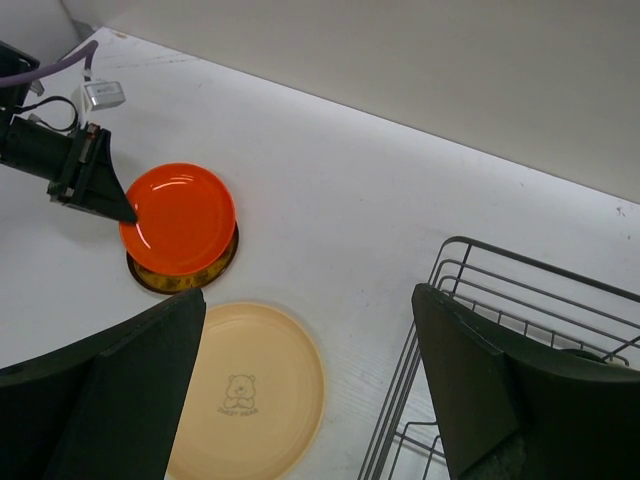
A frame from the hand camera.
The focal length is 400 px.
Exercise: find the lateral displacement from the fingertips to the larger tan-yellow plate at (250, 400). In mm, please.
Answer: left by 74
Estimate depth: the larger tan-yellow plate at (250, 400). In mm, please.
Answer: 436
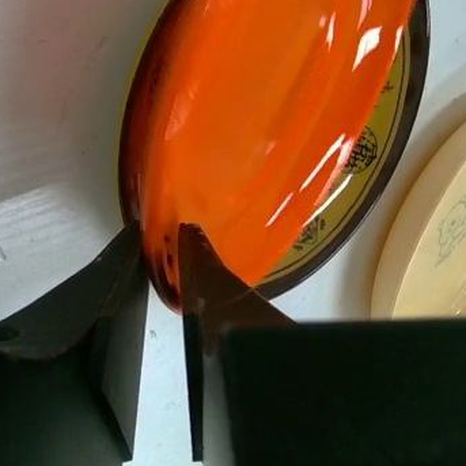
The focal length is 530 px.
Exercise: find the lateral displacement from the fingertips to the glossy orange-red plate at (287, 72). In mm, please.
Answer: right by 42
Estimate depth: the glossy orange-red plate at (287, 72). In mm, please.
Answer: 179
